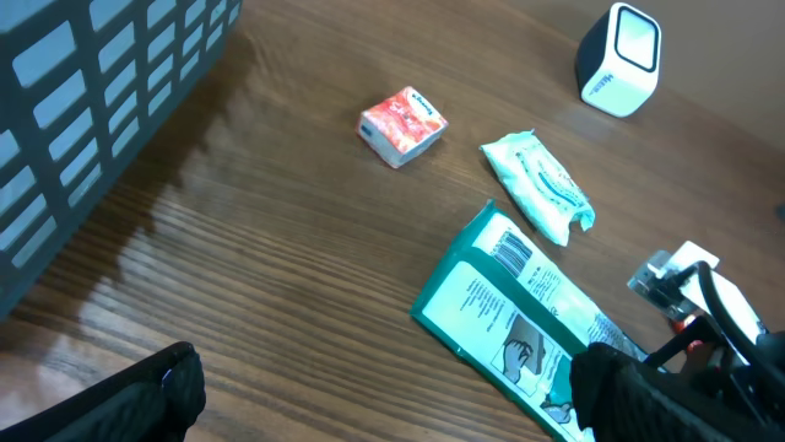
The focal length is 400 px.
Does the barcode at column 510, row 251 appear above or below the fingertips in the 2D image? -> The barcode at column 510, row 251 appears above the fingertips in the 2D image.
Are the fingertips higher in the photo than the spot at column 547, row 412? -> Yes.
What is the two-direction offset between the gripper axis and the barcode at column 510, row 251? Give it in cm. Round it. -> The gripper should go 9 centimeters to the right and 9 centimeters down.
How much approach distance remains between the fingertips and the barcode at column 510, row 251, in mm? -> 205 millimeters in the pointing direction.
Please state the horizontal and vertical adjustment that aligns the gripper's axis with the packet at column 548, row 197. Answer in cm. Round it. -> The in-plane displacement from the gripper axis to the packet at column 548, row 197 amounts to 15 centimeters to the right and 8 centimeters down.
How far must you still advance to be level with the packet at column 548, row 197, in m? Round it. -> Approx. 0.29 meters.
